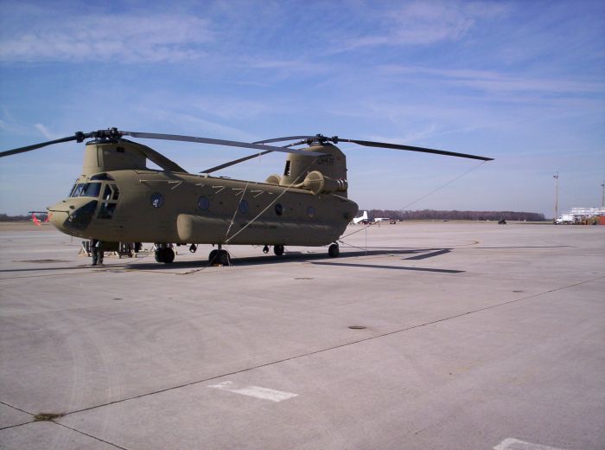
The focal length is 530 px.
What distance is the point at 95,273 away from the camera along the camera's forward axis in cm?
1658

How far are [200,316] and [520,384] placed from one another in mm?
5521

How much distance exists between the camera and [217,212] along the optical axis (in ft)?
63.7

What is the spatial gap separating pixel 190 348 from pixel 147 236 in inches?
444

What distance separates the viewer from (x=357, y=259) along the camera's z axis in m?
22.6

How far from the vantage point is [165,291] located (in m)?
12.3

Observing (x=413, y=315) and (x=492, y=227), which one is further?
(x=492, y=227)

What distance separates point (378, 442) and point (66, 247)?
30502mm

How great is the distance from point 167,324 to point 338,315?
2.95 metres

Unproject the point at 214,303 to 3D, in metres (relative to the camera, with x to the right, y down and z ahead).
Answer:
(-1.77, 1.57, 10.68)

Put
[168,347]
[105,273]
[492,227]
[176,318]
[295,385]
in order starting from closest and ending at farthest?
[295,385] → [168,347] → [176,318] → [105,273] → [492,227]

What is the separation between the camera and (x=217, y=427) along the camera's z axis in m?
4.44

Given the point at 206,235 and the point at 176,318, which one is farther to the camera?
the point at 206,235

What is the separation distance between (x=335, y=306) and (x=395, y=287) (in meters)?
3.25

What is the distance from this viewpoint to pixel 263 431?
439 centimetres

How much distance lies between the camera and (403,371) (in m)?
6.05

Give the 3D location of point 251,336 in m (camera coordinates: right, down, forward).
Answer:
(-0.75, 1.63, 7.79)

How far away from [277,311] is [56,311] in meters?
4.02

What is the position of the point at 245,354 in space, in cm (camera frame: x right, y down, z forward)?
(-72, 165, 679)

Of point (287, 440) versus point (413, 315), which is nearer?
point (287, 440)

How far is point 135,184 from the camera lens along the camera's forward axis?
17.4 m

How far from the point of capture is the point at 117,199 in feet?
55.6

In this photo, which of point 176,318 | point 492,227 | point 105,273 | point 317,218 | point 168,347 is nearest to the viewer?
point 168,347
